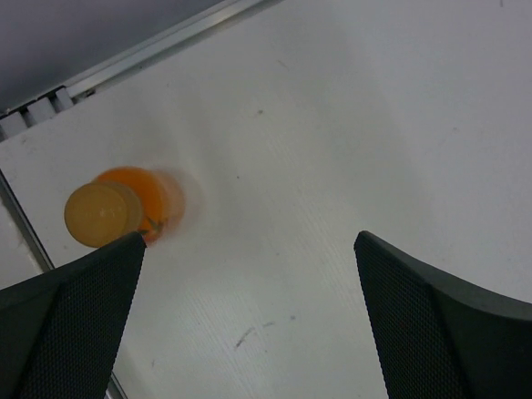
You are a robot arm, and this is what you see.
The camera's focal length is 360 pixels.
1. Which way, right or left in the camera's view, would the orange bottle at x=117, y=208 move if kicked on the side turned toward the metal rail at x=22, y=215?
Right
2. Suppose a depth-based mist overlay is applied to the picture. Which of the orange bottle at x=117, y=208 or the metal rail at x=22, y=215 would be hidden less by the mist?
The orange bottle
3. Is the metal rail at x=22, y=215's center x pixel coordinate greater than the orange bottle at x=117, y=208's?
No
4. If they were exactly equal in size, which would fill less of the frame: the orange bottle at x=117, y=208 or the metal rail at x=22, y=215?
The metal rail
